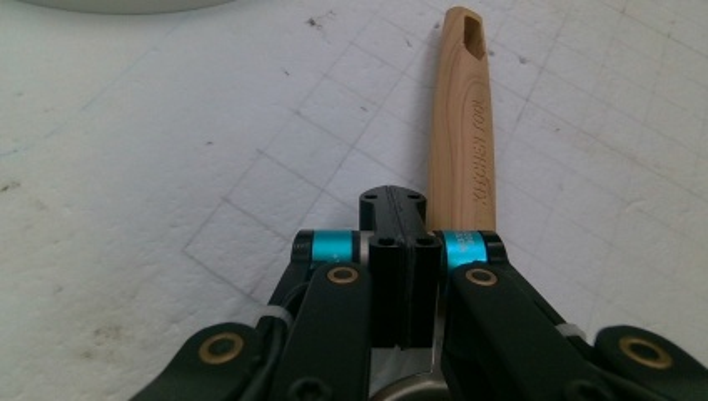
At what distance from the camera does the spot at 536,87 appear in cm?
The depth is 14.8 cm.
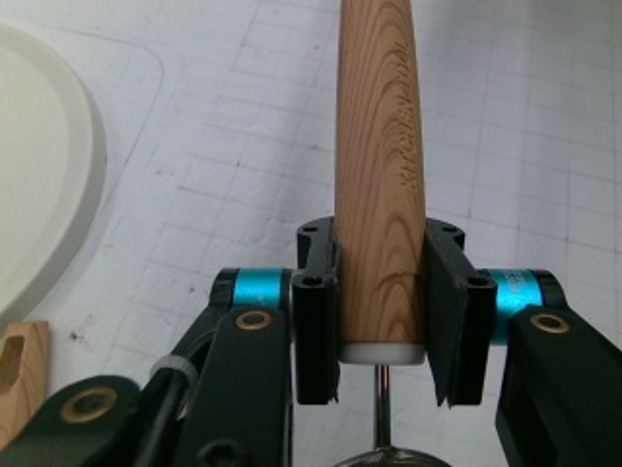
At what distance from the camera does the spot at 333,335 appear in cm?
The depth is 7.8 cm.
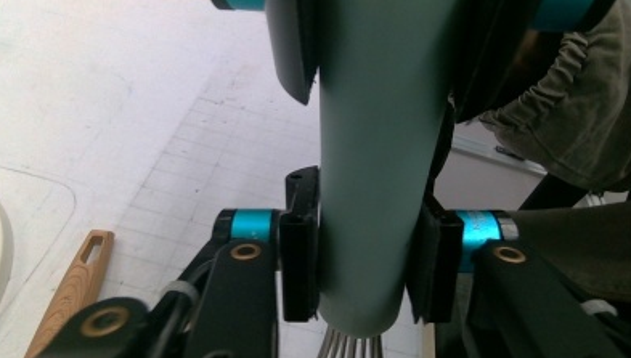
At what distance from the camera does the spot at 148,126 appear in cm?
The depth is 32.6 cm.
